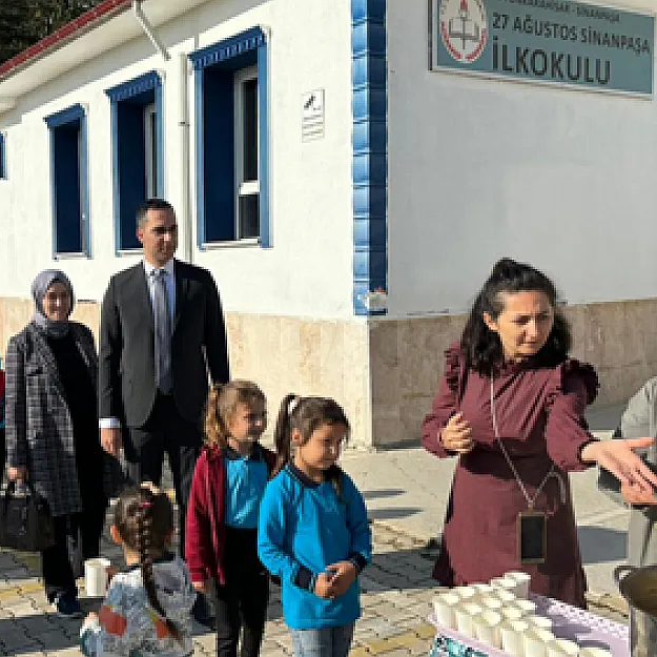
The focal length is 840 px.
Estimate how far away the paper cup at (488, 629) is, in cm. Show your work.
Endpoints: (490, 610), (490, 647)
Real size ≈ 9.7 cm
Size in pixels = 647 - 610 = 37 px
Distance from the camera = focal length × real size / size in pixels = 840 × 9.7 / 37 = 220.2 cm
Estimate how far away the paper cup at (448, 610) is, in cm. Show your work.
Endpoints: (449, 592), (449, 629)
Real size ≈ 10.1 cm
Size in pixels = 629 - 592 = 37 px
Distance from the camera = focal length × real size / size in pixels = 840 × 10.1 / 37 = 229.3 cm
